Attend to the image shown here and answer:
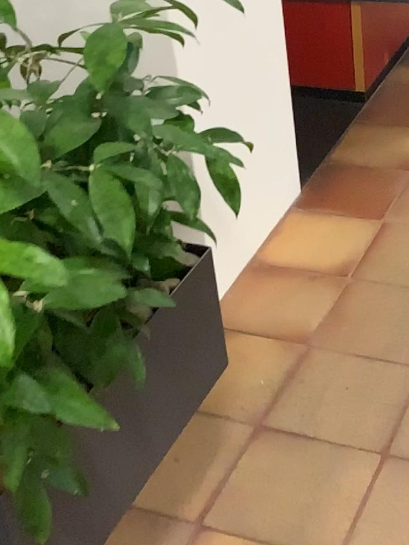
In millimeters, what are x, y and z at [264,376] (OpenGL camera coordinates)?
(120, -209, -2056)

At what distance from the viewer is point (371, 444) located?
186 centimetres

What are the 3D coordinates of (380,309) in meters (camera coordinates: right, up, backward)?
(0.38, -0.08, -2.18)

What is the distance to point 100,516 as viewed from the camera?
137 centimetres

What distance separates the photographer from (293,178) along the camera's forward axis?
8.65 feet

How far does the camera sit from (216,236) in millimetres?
2260

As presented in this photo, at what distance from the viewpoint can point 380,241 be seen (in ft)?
7.87

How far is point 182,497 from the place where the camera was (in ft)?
5.99

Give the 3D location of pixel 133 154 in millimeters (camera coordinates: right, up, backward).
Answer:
(-81, 136, -1182)

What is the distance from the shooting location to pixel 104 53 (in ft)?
3.66

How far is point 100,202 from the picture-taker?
41.0 inches

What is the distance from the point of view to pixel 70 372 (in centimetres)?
122
